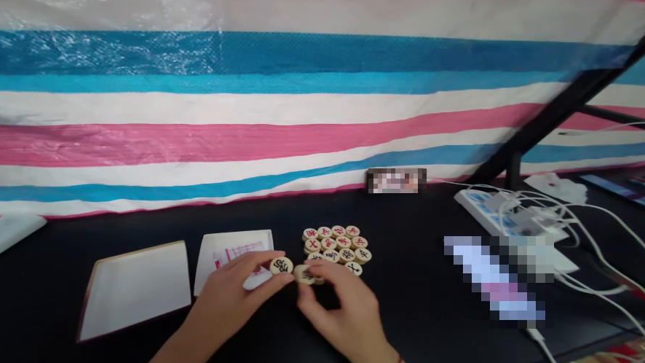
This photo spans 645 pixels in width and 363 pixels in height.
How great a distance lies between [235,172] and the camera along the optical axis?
0.345m

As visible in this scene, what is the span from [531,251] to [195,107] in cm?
64.9

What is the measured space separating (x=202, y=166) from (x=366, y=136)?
264 millimetres

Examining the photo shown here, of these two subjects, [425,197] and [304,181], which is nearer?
[304,181]

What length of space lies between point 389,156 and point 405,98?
0.711 ft

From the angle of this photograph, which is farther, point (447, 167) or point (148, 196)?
point (447, 167)

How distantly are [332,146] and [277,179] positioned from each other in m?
0.126

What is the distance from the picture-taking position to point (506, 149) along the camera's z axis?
0.621m

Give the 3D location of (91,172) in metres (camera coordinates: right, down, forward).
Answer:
(-0.315, -0.015, 0.268)

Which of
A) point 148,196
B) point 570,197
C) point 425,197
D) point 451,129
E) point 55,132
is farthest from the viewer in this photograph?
point 570,197

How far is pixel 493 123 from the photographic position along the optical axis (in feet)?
1.724

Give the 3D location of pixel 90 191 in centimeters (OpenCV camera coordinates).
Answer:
(-36.4, 2.3, 31.3)

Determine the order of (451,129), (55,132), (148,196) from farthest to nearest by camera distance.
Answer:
(451,129) > (148,196) > (55,132)

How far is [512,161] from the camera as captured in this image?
620 millimetres

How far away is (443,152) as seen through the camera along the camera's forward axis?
0.566 metres

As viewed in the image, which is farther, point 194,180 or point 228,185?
point 228,185

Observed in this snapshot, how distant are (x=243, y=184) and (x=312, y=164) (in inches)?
5.07

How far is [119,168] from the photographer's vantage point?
10.89 inches

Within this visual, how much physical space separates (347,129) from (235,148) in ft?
0.559

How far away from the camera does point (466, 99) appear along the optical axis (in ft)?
1.292

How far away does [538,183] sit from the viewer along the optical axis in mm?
752

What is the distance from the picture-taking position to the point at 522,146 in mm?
599

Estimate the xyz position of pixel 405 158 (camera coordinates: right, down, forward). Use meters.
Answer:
(0.183, -0.070, 0.554)
